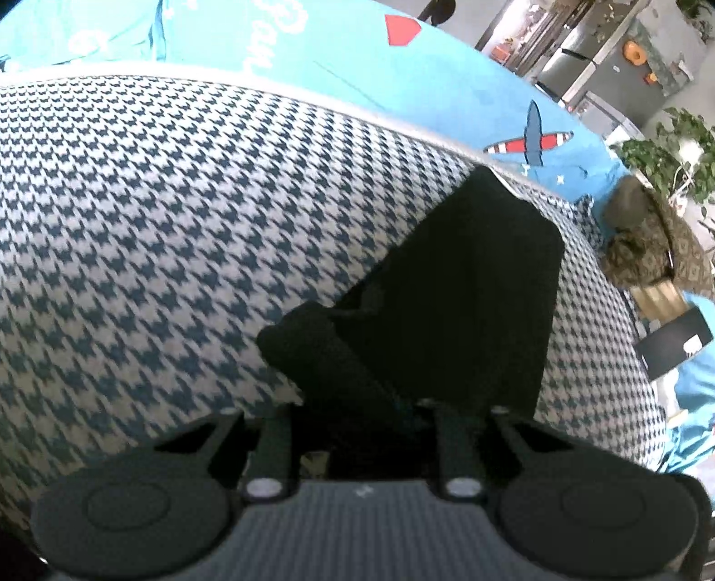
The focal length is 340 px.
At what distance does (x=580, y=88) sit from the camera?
142.4 cm

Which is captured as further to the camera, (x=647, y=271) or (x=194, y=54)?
(x=647, y=271)

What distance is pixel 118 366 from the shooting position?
0.525 ft

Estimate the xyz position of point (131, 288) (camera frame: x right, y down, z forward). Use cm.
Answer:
(-15.2, -0.3, 19.1)

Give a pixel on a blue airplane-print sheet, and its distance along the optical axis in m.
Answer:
(338, 55), 0.393 m

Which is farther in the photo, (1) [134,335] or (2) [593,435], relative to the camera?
(2) [593,435]

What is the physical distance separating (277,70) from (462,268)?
36.8 centimetres

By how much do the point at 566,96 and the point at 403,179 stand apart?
6.373 feet

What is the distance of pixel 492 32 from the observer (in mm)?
2757

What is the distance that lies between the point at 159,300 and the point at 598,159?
30.72 inches

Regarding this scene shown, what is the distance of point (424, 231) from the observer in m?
0.308

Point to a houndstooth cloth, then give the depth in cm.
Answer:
[166, 214], 23.6 cm

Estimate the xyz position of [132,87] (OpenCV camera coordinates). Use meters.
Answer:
(-0.282, -0.259, 0.297)

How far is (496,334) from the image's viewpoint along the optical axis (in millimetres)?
277

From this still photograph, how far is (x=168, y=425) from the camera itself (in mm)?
155

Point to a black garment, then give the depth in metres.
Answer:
[465, 304], 0.279 metres

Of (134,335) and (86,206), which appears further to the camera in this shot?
(86,206)

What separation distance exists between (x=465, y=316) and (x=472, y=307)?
0.013m

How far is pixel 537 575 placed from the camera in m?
0.032

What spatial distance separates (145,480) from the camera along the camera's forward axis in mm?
55
